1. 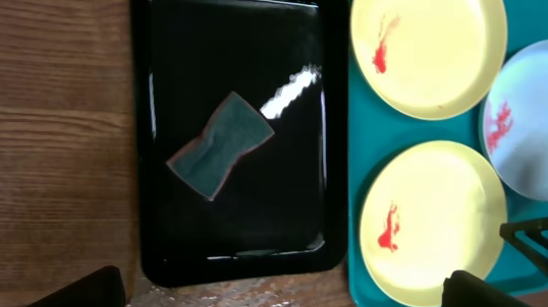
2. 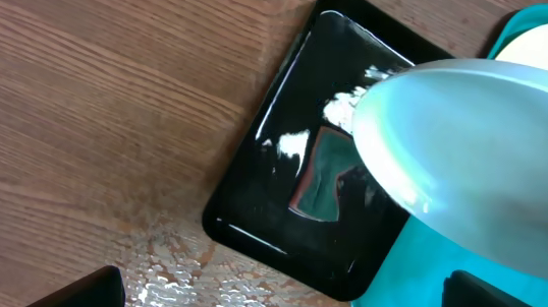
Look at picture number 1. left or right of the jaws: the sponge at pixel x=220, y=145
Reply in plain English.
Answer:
Easy: left.
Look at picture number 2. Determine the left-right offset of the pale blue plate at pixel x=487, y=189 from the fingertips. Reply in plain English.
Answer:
144 millimetres right.
